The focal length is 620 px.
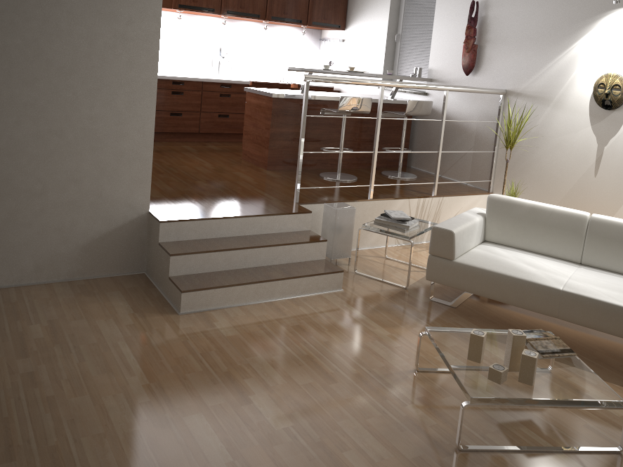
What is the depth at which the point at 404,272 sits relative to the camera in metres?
5.06

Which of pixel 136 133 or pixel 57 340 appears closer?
pixel 57 340

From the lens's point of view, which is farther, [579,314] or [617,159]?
[617,159]

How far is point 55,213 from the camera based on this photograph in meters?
4.10

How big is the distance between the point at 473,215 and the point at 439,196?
1.23 metres

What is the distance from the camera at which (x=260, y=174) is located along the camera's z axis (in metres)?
6.03

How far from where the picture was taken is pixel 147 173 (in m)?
4.32

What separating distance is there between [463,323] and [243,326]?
1.45 meters

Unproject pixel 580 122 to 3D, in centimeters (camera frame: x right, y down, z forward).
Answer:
(236, -96, 528)

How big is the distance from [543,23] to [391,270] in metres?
2.73

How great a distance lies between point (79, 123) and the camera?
3.99 m

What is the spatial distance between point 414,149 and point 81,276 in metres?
4.19

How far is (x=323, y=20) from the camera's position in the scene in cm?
795

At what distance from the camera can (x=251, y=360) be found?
3476mm

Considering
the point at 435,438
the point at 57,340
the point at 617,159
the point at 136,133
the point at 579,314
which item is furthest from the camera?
the point at 617,159

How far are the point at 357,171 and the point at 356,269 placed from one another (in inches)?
77.4

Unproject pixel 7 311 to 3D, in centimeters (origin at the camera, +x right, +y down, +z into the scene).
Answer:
(-178, 45, 377)

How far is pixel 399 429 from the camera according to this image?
3.00m

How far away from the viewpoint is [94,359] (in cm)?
334

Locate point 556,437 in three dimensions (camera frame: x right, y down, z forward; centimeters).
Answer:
(114, 94, 305)

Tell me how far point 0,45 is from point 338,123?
12.0ft

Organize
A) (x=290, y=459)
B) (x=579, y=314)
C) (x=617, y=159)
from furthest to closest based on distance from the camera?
1. (x=617, y=159)
2. (x=579, y=314)
3. (x=290, y=459)

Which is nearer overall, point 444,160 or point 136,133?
point 136,133
